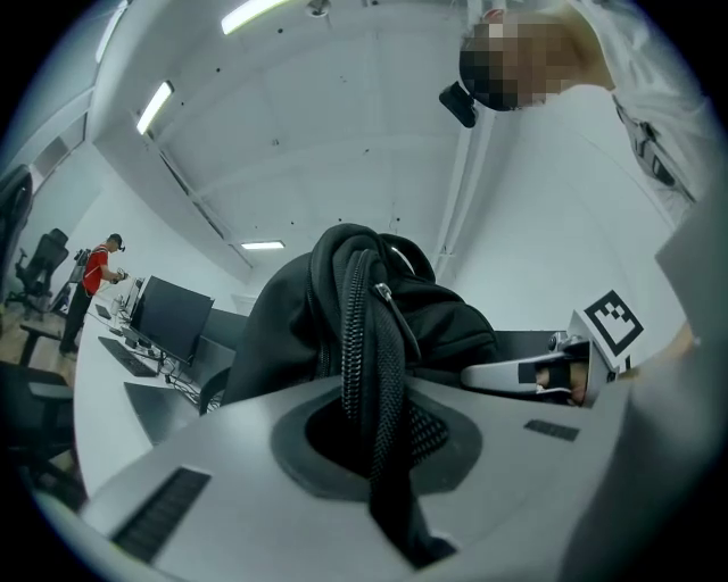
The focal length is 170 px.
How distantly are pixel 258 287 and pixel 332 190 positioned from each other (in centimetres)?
319.5

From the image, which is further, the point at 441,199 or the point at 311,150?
the point at 441,199

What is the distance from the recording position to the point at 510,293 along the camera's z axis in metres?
1.249

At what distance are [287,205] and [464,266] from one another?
3.162m

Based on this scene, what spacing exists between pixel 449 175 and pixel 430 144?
1.561 feet

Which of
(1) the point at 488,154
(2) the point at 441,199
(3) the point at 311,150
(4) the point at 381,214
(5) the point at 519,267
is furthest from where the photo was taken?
(4) the point at 381,214

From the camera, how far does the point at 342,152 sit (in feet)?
6.006

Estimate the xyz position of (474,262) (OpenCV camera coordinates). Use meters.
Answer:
(1.460, -0.369, 2.087)

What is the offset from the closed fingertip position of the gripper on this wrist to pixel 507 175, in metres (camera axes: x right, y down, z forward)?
(1.310, -1.119, 1.049)

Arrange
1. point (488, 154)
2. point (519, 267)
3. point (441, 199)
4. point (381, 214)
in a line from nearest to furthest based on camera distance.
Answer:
point (519, 267)
point (488, 154)
point (441, 199)
point (381, 214)

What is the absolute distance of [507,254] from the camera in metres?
1.304

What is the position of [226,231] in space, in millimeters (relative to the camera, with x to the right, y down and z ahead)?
(-3465, -1440, 3453)

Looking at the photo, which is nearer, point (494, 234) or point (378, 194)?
point (494, 234)

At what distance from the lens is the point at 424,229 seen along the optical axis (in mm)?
2738

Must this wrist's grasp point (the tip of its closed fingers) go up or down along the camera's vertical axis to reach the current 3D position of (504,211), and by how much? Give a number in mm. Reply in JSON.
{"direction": "up", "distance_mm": 803}

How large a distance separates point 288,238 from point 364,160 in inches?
92.68

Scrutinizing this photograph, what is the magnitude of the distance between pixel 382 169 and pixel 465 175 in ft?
3.467

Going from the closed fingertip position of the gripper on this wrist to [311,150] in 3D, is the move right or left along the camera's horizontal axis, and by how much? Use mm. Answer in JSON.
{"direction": "left", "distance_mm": 735}

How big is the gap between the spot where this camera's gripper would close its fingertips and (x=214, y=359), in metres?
0.941

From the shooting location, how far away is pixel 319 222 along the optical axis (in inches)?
117.66

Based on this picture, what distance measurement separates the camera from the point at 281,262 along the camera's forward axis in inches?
165.75

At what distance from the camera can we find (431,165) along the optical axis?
1.785 m

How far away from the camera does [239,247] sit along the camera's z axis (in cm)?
381.0

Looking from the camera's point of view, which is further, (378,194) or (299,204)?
(299,204)

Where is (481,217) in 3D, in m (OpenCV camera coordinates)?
(1.452, -0.908, 1.846)

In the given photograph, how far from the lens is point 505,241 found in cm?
134.0

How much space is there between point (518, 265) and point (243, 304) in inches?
206.13
